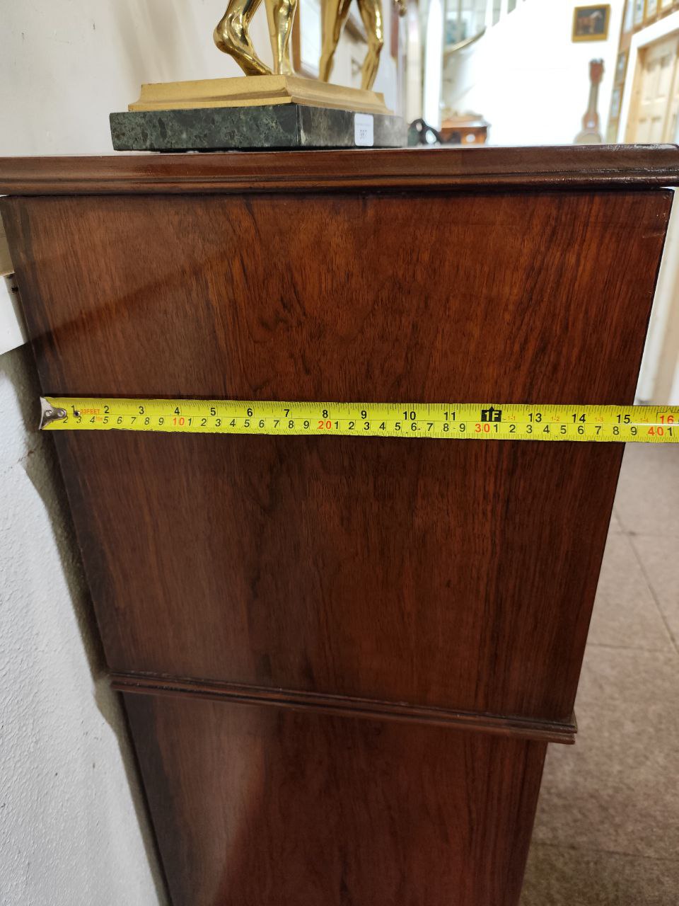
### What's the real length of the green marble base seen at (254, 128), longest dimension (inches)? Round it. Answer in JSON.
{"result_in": 7}

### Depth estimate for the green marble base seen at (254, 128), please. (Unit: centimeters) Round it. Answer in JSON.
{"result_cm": 51}

